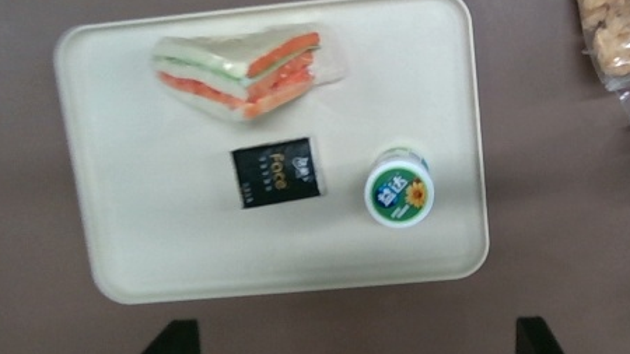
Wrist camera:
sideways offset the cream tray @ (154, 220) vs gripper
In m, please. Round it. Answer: left: 0.22 m
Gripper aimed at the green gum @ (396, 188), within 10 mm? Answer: no
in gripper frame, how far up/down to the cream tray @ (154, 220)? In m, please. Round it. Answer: down: 0.07 m
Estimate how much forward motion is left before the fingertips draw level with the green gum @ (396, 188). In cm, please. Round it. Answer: around 27 cm
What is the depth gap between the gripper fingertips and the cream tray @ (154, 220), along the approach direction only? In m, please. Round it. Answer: around 0.35 m
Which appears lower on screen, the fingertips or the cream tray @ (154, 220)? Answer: the fingertips
